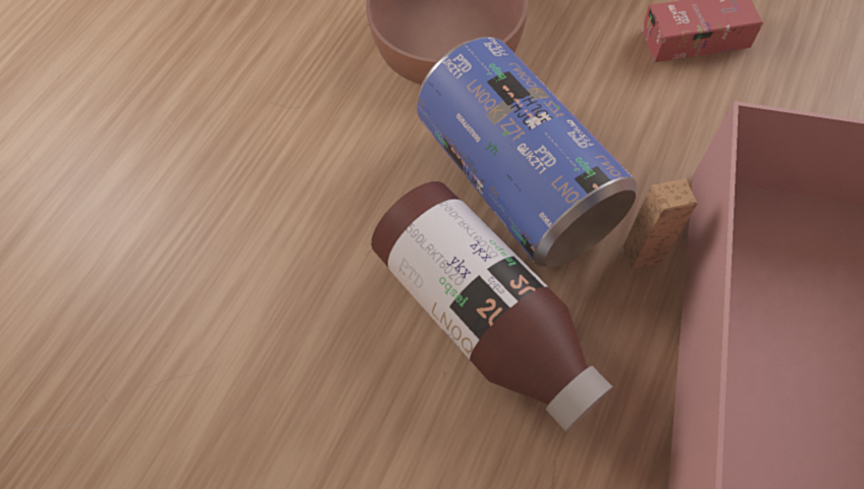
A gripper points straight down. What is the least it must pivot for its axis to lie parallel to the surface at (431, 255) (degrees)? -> 64°.
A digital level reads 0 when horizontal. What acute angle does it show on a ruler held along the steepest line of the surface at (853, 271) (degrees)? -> 0°.
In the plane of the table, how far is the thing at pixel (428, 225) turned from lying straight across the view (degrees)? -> 51°.
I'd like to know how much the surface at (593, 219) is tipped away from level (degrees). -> 90°.
